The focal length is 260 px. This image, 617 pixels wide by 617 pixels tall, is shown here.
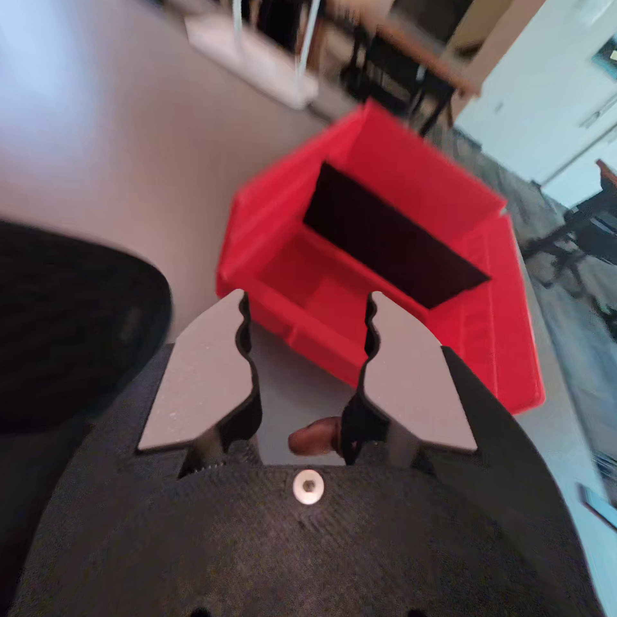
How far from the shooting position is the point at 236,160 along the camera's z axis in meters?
0.33

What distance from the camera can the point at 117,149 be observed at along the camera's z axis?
26.3 cm

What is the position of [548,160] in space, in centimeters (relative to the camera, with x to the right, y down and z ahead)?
(340.7, -210.0, 368.1)

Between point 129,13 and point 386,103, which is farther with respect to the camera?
point 386,103

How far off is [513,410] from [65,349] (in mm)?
267

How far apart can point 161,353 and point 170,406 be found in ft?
0.08

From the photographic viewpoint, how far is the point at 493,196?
1.032ft

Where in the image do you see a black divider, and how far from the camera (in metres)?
(384, 240), 0.270 metres

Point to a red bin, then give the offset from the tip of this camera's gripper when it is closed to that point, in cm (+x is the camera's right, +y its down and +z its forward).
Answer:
[500,300], offset (16.8, 0.1, 8.1)

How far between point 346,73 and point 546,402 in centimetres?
213.1

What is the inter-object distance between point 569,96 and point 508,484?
519.3 centimetres

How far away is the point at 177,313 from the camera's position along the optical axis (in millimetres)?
203

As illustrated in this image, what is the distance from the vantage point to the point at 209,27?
0.50 metres

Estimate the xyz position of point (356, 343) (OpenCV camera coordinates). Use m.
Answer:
(0.046, 0.033, 0.248)

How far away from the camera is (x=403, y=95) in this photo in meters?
1.71

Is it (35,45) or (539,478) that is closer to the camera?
(539,478)

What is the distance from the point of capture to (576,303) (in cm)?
228.5

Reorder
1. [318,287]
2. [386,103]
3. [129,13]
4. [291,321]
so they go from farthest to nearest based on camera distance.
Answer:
[386,103] → [129,13] → [318,287] → [291,321]

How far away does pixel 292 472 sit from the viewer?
0.05 metres
